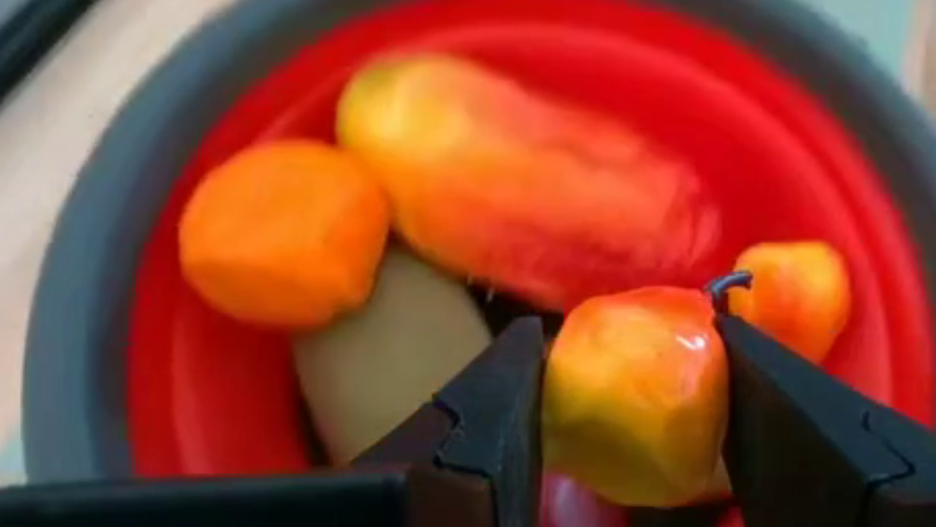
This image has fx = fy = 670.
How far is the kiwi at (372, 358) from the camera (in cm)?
15.2
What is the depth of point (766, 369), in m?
0.084
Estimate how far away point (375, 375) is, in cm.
14.5
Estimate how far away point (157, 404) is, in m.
0.131
